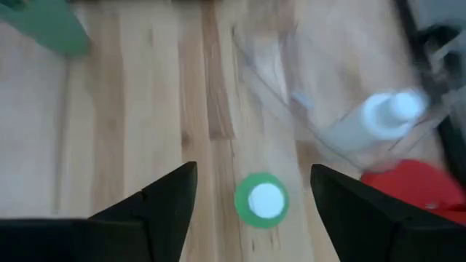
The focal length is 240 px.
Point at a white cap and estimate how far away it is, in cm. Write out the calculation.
Location: (266, 199)
Endpoints: (254, 188), (279, 213)
Size in pixels = √((279 - 254)² + (213 - 188)²) = 35 px
Real size ≈ 2.8 cm
Distance from the camera = focal length · real size / size in pixels = 240 · 2.8 / 35 = 19.2 cm
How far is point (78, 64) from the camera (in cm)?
39.9
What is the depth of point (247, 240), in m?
0.330
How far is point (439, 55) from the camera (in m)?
0.389
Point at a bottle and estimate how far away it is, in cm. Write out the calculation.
Location: (381, 121)
Endpoints: (367, 99), (380, 141)
Size in pixels = √((380 - 367)² + (141 - 99)²) = 44 px
Real size ≈ 4.4 cm
Distance from the camera = focal length · real size / size in pixels = 240 · 4.4 / 44 = 24.0 cm
